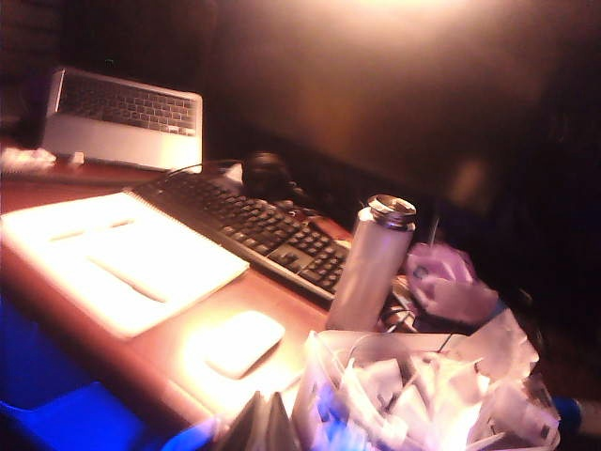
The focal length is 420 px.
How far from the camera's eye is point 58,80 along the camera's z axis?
93.5cm

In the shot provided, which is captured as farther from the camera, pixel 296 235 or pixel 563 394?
pixel 296 235

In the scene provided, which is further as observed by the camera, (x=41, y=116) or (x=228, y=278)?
(x=41, y=116)

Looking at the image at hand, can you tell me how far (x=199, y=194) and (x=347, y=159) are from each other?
310 millimetres

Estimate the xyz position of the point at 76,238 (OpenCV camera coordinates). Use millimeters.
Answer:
(-339, 17, 626)

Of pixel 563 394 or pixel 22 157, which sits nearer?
pixel 563 394

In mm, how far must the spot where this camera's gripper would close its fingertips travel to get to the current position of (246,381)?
408

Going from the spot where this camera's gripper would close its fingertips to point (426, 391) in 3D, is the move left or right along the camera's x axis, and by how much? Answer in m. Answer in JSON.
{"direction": "right", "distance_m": 0.126}

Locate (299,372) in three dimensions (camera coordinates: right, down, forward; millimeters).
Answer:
(-11, 173, 507)

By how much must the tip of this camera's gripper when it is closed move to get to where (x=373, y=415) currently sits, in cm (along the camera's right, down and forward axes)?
(6.7, 13.2, 29.0)

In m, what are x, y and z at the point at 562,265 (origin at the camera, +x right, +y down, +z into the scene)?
(0.507, 0.078, 0.858)

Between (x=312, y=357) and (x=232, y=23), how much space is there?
82.1 centimetres

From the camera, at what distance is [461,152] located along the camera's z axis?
765 millimetres

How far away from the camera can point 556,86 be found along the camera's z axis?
67.8 centimetres

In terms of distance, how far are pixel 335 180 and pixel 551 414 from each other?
2.010 ft

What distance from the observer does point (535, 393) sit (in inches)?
16.22

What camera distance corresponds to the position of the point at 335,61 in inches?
33.33

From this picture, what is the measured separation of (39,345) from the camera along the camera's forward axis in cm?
51.8

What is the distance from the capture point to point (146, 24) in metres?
0.975

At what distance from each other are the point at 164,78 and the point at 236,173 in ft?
1.009

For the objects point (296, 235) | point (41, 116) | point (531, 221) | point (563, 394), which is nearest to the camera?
point (563, 394)

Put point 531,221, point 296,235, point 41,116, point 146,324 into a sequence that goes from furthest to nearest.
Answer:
point 531,221
point 41,116
point 296,235
point 146,324

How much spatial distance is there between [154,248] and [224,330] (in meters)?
0.207

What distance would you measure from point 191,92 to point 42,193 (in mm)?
453

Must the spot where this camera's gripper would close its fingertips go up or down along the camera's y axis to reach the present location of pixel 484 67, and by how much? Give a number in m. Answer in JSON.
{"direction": "up", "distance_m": 0.302}

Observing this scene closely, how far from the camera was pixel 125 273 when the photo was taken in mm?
580

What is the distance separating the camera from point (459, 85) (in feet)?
2.415
